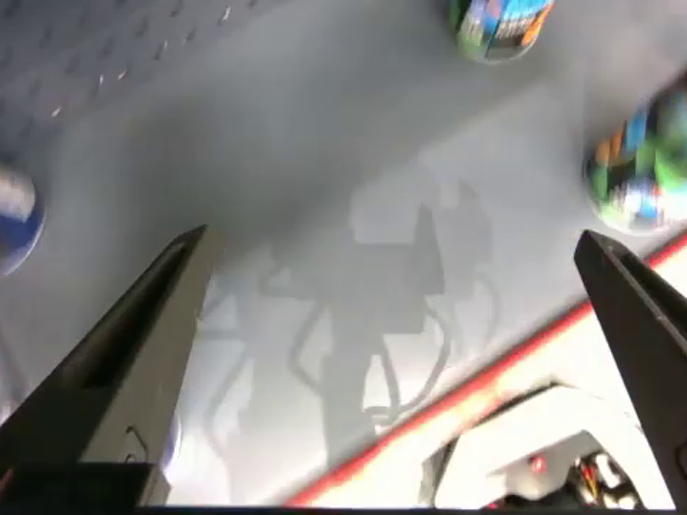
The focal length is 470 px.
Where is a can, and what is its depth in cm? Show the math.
Position in the image: (495, 23)
Edges: (455, 31), (538, 31)
Size in the image = 538 - 455 = 83 px
True size ~ 5.5 cm
Distance from the camera = focal length * true size / size in the image = 470 * 5.5 / 83 = 31.1 cm
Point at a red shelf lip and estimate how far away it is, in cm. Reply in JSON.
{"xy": [473, 391], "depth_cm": 29.0}
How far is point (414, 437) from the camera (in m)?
0.28
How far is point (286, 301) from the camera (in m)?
0.31
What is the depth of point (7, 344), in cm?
30.6
